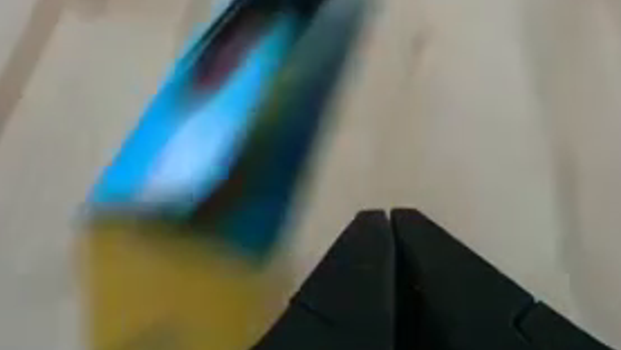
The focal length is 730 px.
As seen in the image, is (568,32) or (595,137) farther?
(568,32)

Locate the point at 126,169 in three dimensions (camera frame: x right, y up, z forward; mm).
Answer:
(-25, 1, 101)

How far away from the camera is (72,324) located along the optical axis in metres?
0.190

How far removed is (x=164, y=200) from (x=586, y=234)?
170mm

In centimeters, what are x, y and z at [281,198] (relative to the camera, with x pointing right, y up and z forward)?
(-0.4, -0.3, 10.6)

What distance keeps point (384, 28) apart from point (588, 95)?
0.267ft

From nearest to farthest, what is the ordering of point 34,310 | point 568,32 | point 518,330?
point 518,330 → point 34,310 → point 568,32

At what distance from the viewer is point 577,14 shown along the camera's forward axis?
302mm

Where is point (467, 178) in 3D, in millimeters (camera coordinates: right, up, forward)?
(51, -1, 238)

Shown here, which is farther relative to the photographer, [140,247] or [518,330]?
[140,247]

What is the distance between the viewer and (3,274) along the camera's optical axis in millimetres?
196

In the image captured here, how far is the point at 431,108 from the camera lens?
25.5 cm

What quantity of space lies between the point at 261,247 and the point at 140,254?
0.054 feet

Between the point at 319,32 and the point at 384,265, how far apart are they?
0.145 feet

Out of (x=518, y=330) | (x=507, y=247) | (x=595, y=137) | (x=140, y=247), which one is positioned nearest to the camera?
(x=518, y=330)

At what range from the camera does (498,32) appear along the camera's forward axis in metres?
0.287

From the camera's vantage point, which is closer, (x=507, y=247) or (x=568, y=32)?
(x=507, y=247)

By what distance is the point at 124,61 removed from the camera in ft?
0.824

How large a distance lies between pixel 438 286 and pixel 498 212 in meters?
0.157

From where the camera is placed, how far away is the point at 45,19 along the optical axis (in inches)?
10.25

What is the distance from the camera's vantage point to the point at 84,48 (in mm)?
254

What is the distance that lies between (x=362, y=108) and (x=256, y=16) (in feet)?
0.473

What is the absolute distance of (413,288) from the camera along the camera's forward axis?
8.4cm
